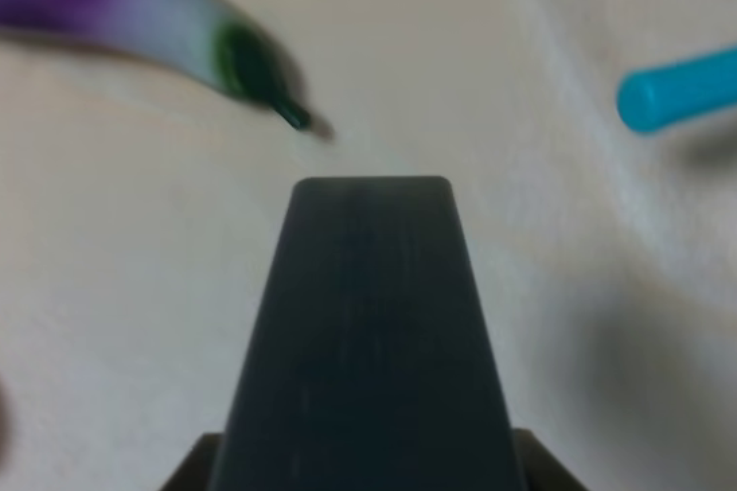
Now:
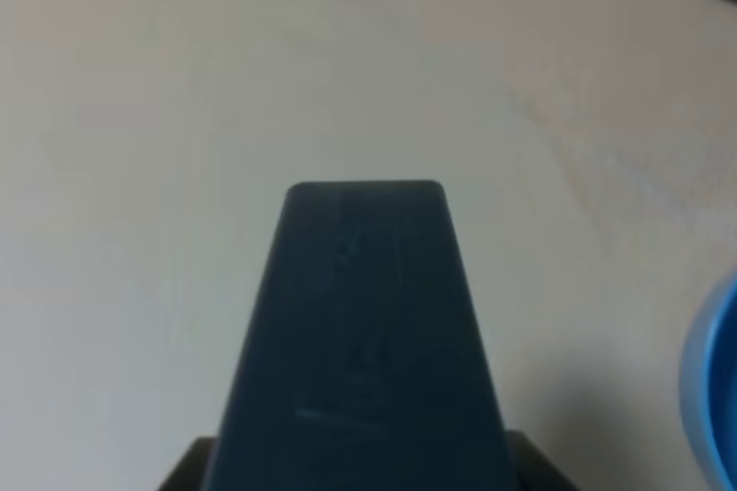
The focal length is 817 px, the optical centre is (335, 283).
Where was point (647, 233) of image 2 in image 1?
out of view
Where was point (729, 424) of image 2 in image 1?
out of view
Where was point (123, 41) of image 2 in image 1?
out of view
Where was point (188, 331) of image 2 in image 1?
out of view
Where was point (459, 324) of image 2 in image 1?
on the gripper
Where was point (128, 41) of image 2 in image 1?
out of view
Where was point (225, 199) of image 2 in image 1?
out of view
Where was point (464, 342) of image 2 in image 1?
on the gripper
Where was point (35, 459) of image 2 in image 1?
out of view
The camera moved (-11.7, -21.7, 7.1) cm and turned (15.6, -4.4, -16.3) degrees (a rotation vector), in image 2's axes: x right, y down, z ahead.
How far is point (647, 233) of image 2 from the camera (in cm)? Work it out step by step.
In image 1: out of view, so can't triangulate
Estimated depth ≈ 28.9 cm
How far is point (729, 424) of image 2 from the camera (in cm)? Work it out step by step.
In image 1: out of view, so can't triangulate
Estimated depth ≈ 27.7 cm
